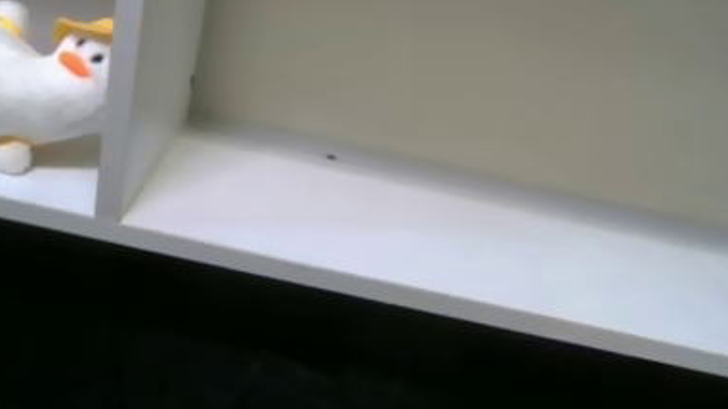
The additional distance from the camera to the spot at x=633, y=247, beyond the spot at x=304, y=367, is 0.097 m.
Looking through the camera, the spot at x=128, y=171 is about 0.297 m away.
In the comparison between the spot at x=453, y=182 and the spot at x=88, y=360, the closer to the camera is the spot at x=88, y=360.
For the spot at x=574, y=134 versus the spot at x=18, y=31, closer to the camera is the spot at x=18, y=31.
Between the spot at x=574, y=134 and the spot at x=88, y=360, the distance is 0.375 m.
